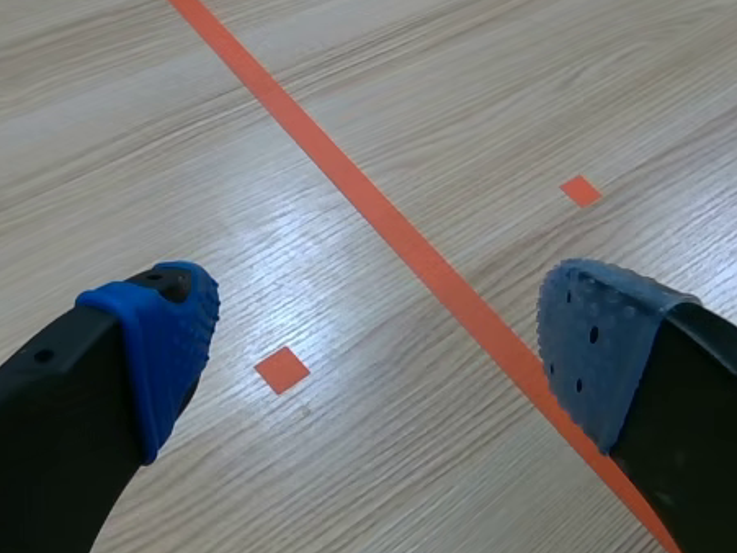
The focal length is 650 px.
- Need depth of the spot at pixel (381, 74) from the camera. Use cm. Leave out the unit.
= 42.9
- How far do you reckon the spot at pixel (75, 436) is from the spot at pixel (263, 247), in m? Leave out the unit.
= 0.269
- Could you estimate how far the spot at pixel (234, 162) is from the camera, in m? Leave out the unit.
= 0.382
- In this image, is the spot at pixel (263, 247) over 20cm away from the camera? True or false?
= true
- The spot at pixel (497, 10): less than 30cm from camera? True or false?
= false
